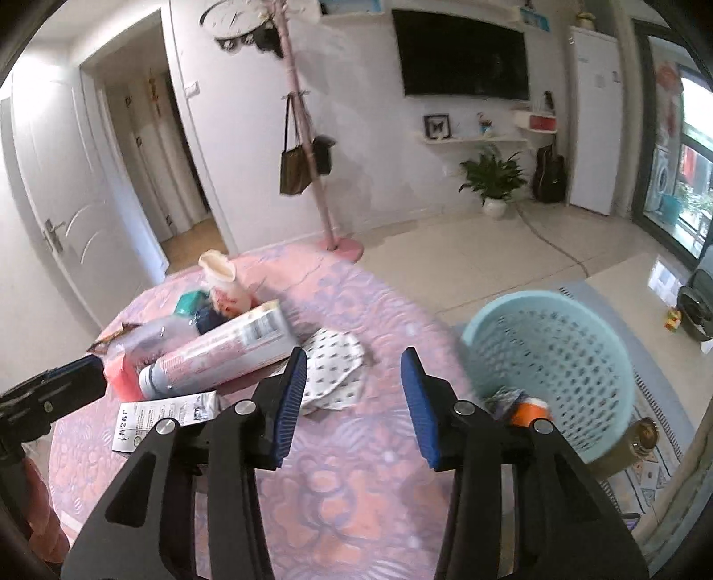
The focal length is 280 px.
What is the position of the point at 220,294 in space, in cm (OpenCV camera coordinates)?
(-13.3, 0.4, 24.7)

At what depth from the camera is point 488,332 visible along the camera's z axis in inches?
14.52

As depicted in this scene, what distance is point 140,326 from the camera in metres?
0.234

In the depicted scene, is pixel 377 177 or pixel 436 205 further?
pixel 436 205

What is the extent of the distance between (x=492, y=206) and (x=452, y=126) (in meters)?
0.638

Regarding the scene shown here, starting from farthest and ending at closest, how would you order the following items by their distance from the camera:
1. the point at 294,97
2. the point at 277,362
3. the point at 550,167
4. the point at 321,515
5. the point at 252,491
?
the point at 550,167, the point at 294,97, the point at 277,362, the point at 321,515, the point at 252,491

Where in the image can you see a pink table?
(357, 469)

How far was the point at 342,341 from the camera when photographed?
0.231m

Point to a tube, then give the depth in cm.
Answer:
[223,353], 20.5 cm

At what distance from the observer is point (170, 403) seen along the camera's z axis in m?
0.173

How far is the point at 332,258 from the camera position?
1.143 feet

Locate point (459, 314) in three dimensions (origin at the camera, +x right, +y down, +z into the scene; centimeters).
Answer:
(49.0, 11.6, 124.0)

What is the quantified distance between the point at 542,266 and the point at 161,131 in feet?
12.600

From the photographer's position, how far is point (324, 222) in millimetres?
1637

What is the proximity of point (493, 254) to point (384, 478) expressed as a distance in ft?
5.370

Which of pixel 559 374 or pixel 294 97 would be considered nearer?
pixel 559 374

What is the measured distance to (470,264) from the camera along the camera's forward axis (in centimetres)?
149.5

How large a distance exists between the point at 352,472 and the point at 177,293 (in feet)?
1.191

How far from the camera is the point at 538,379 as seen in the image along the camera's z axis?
427 millimetres
